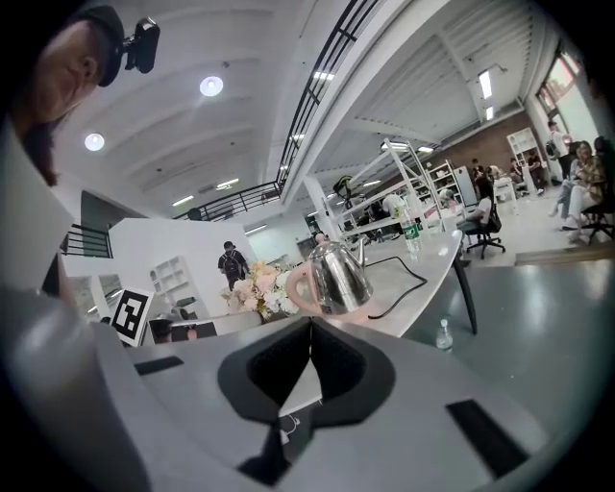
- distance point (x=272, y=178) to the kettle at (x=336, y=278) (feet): 27.1
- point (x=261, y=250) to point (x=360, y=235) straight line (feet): 14.2
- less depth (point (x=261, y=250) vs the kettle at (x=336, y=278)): kettle at (x=336, y=278)
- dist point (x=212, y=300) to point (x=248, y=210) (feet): 11.0
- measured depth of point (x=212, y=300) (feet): 9.9
